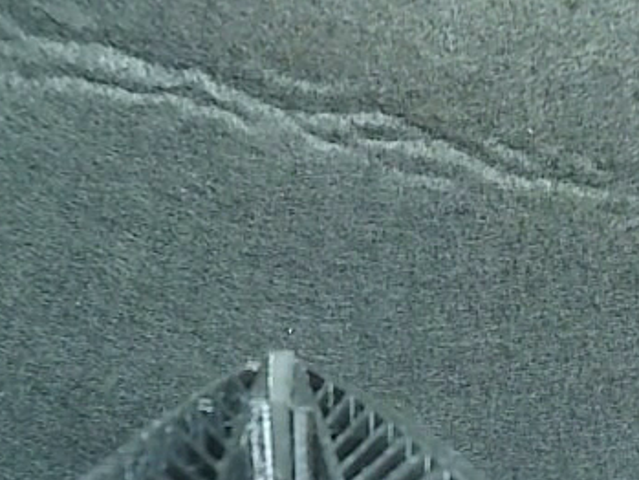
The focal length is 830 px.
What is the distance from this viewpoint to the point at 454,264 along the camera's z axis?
0.680 feet

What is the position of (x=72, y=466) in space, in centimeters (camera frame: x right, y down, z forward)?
(-6.2, 5.7, 21.3)

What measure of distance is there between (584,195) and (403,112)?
5.1 centimetres

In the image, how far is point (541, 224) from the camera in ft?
0.681

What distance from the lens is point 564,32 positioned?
0.198 metres

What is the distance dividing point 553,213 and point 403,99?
0.048m

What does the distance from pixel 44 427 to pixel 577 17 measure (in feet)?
0.540

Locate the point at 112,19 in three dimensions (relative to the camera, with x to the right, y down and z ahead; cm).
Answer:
(-4.7, -5.0, 19.3)

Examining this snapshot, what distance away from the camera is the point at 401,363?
0.211m

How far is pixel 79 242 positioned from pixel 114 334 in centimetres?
2.4

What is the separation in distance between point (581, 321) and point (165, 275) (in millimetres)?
107

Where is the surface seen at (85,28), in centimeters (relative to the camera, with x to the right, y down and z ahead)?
(-5.3, -4.8, 19.3)

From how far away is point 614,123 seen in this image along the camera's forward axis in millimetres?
204

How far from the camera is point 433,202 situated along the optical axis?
20.4 centimetres

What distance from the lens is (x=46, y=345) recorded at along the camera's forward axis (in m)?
0.208

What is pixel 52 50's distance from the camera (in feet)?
0.635

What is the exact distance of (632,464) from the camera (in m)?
0.223

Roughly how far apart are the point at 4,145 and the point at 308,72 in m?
0.072
